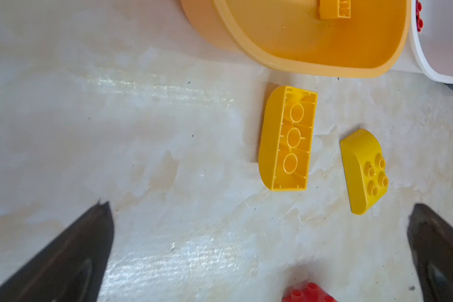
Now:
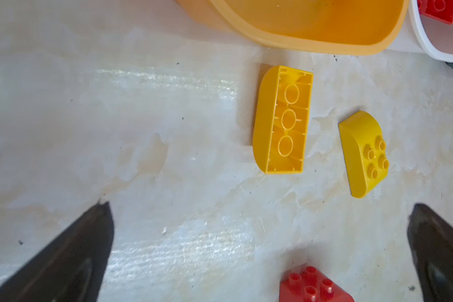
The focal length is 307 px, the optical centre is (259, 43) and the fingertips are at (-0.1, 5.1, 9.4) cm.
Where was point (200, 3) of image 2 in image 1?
[213, 25]
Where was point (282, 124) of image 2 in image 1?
[287, 142]
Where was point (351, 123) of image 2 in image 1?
[351, 141]
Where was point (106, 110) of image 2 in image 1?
[120, 127]
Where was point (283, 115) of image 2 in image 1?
[289, 133]
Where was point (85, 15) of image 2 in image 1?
[103, 36]
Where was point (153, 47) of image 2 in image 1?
[166, 66]
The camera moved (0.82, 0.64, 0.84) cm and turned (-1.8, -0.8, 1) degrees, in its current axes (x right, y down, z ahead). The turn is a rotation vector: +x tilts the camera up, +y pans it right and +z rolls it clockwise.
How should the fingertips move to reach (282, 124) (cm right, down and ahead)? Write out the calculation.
Match in image 1: (287, 142)
Lens distortion: small
Corrected for the turn = (287, 142) rotated by (1.8, 0.8, -1) degrees = (293, 131)
Disparity in x = 293 − 282 = 11 px
Pixels from centre = 293 − 259 = 34 px
Depth = (focal length × move right − pixels from centre × move ahead) ÷ disparity = (307 × 0.82 − 34 × 0.84) ÷ 11 = (251.74 − 28.56) ÷ 11 = 223.18 ÷ 11 = 20.3 cm
Right of the camera ≈ 1.5 cm
Down from the camera ≈ 5.0 cm
Offset = (right, down, depth) − fingertips = (1.5, 5.0, 20.3) − (-0.1, 5.1, 9.4) = (1.6, -0.1, 10.9) cm
Is that point where the fingertips would close? no
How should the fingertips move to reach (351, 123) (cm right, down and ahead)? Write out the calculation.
Match in image 1: (351, 141)
Lens distortion: small
Corrected for the turn = (351, 141) rotated by (1.8, 0.8, -1) degrees = (356, 129)
Disparity in y = 129 − 123 = 6 px, too small to triangulate
Depth by eye ≈ 26.3 cm
Right of the camera ≈ 7.8 cm
Down from the camera ≈ 6.5 cm
Offset = (right, down, depth) − fingertips = (7.8, 6.5, 26.3) − (-0.1, 5.1, 9.4) = (7.9, 1.4, 16.9) cm
Is that point where the fingertips would close? no
